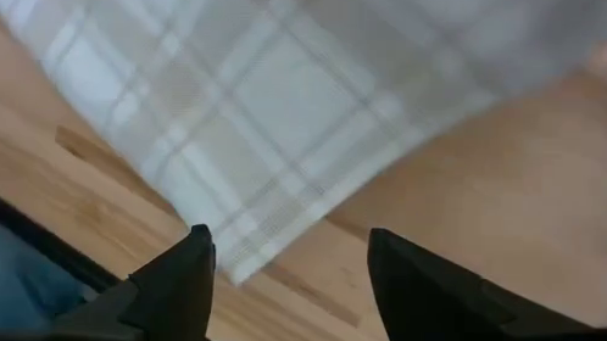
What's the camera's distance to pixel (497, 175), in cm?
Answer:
18.3 cm
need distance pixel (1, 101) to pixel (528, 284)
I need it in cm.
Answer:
31.7 cm
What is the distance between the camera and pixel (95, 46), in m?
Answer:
0.201 m
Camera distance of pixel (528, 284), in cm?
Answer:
19.1 cm
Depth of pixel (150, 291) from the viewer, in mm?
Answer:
66 mm
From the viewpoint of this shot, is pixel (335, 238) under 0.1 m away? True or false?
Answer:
false
